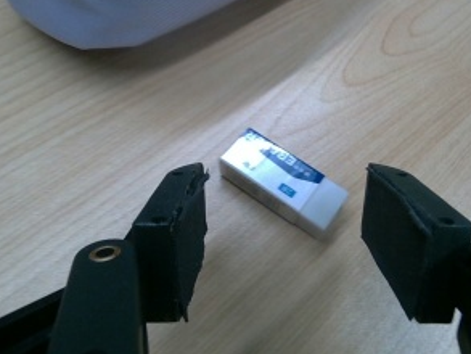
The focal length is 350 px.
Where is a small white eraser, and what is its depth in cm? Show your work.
Position in the image: (283, 181)
Endpoints: (230, 147), (334, 217)
Apparent size = √((334 - 230)² + (217 - 147)²) = 125 px
Physical size ≈ 4.2 cm
Distance = focal length · physical size / apparent size = 350 · 4.2 / 125 = 11.8 cm
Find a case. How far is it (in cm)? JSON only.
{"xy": [127, 5], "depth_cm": 11.6}
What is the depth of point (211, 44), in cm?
16.4
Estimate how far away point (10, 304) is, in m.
0.105
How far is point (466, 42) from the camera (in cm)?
17.3
